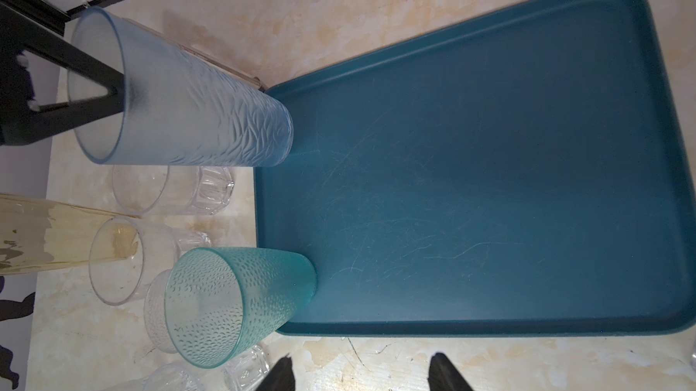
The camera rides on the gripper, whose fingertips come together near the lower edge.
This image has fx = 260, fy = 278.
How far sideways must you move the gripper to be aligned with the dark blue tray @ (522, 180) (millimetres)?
right 143 millimetres
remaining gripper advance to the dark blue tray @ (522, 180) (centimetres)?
16.5 centimetres
